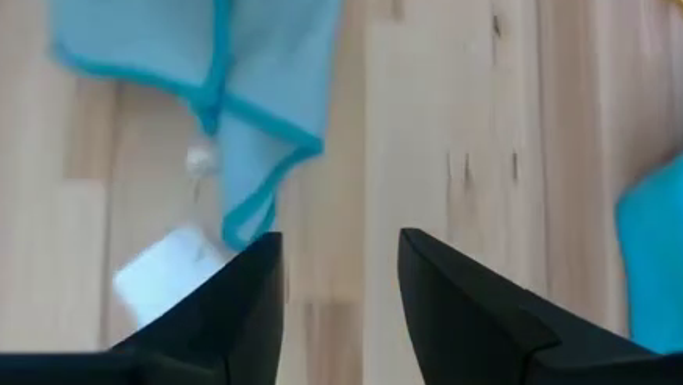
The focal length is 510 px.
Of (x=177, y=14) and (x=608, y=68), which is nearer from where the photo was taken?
(x=177, y=14)

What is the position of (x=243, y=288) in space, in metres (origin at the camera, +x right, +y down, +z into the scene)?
(-0.015, 0.014, 0.075)

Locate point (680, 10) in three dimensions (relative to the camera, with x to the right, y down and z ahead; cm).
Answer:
(19.3, -10.5, 30.1)

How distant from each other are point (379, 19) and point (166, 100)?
12.1 cm

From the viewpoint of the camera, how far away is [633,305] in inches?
11.10

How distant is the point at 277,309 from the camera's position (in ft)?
0.292

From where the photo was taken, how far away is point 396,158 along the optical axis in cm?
26.9

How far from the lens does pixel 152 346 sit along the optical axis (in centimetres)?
5.8

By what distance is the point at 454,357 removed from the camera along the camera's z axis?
81mm

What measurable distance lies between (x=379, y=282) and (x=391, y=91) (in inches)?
3.93

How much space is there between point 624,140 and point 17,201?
321 millimetres

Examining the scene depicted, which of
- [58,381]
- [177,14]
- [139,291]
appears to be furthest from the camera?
[139,291]

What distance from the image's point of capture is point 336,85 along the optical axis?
266 millimetres

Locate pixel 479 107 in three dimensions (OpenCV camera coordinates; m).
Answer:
(0.073, -0.046, 0.278)

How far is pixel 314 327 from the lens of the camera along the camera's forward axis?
0.257 meters

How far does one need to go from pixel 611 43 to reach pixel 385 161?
14.8cm

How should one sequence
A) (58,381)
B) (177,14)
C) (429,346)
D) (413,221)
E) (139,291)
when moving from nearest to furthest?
(58,381)
(429,346)
(177,14)
(139,291)
(413,221)

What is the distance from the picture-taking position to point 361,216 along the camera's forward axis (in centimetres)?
26.4

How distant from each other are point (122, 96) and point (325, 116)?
10.5cm

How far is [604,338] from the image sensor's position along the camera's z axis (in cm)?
6.5

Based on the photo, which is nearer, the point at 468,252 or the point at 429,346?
the point at 429,346

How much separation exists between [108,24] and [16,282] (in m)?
0.137

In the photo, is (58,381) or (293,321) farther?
(293,321)
